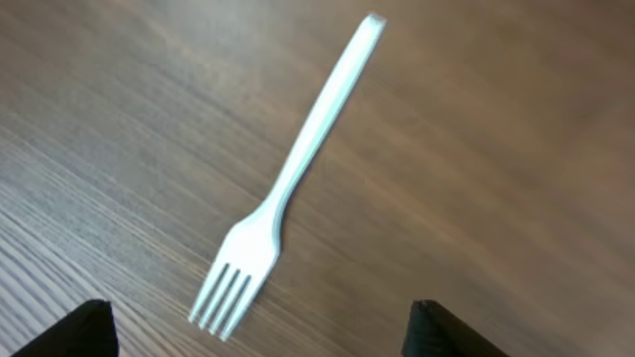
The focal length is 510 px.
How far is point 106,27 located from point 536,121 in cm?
21.7

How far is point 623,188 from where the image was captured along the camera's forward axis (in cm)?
24.6

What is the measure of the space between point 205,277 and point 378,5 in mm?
161

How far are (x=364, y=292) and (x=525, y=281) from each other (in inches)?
3.00

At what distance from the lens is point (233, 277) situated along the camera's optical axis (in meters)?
0.259

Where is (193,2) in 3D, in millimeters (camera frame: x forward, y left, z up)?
(244, 63, 89)

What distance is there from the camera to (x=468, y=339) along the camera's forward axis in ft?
0.261

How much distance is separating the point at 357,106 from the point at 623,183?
0.413ft

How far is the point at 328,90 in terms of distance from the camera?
0.807 feet

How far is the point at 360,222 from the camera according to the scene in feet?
0.833

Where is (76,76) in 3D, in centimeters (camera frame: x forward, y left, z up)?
(25.2, 12.7, 5.4)

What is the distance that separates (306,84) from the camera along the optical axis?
0.809 feet

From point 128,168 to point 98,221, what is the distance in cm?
3.4

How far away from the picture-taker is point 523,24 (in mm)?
238

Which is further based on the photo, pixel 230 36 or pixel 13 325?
pixel 13 325

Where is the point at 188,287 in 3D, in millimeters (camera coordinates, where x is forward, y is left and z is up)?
(263, 68, -57)

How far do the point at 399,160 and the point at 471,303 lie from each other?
3.05 inches

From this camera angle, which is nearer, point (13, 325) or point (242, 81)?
point (242, 81)

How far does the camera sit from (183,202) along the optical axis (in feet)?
0.844

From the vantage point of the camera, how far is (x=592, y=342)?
0.256 metres

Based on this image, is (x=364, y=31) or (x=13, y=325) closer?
(x=364, y=31)
